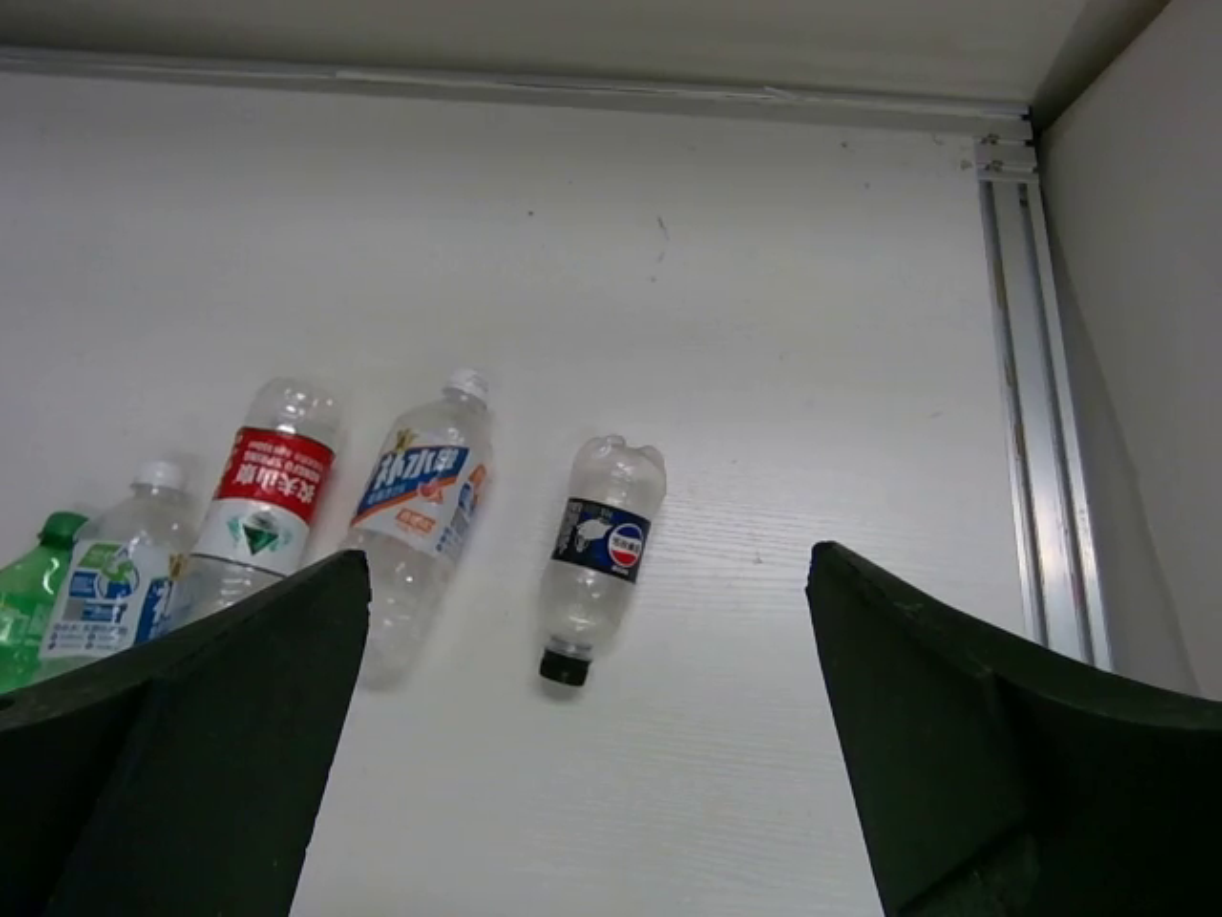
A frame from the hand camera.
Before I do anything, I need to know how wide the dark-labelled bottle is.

approx. 5.4 centimetres

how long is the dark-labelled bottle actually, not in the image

approx. 15.1 centimetres

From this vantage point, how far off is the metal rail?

approx. 56.2 centimetres

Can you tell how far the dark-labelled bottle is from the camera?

approx. 45.5 centimetres

